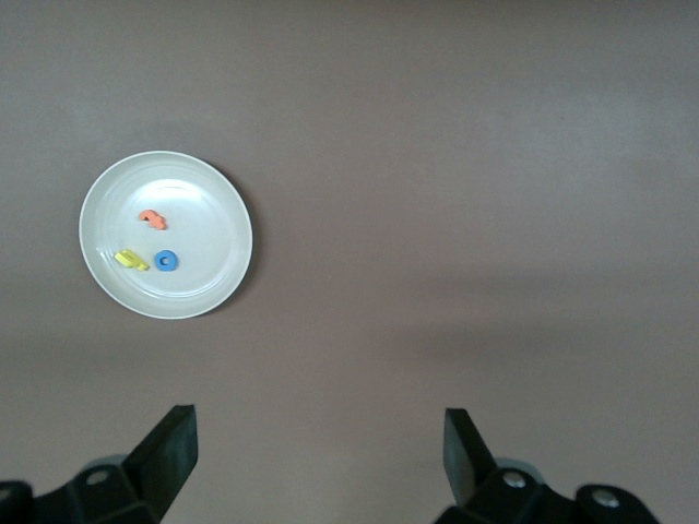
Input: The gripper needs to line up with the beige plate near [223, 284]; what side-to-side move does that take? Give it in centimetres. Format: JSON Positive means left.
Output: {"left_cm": 14.2}
